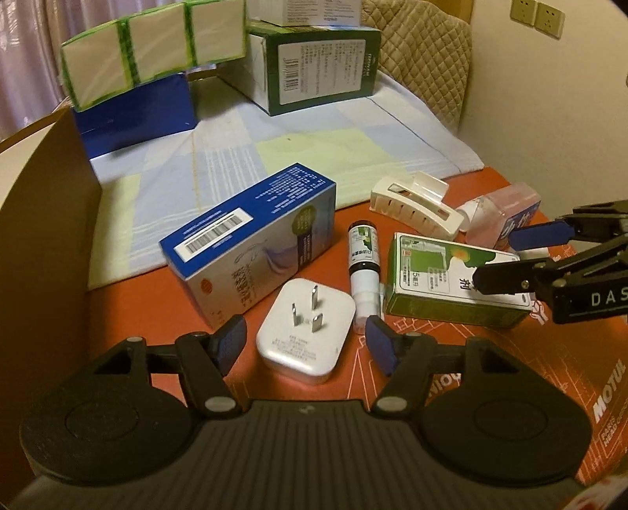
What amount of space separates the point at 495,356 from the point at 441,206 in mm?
195

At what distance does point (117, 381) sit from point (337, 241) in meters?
0.208

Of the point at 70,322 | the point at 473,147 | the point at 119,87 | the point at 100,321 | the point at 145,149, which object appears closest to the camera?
the point at 70,322

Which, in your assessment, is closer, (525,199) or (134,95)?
(525,199)

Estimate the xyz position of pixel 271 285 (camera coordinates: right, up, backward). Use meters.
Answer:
(-0.026, -0.026, -0.207)

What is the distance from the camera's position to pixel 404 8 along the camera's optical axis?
19.04 inches

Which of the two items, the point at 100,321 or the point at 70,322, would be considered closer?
the point at 70,322

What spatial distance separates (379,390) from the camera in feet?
0.549

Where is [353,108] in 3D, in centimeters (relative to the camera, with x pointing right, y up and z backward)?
(7.2, 22.2, -41.9)

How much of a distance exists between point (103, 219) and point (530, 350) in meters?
0.423

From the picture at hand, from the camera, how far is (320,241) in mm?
225

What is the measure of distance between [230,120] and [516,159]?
795mm

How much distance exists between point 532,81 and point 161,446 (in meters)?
0.942

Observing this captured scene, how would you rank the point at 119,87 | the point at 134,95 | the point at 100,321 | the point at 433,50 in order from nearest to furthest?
1. the point at 100,321
2. the point at 119,87
3. the point at 134,95
4. the point at 433,50

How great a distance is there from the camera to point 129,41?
9.09 inches

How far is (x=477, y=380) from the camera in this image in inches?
2.41

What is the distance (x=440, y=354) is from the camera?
0.086 meters

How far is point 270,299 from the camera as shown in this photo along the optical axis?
21.3cm

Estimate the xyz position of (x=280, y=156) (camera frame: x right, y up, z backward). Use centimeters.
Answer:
(-3.1, 10.7, -32.3)

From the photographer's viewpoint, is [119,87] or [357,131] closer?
[119,87]

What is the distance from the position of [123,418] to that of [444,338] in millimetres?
202

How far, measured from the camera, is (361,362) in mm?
180

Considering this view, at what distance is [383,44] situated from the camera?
1.761 feet
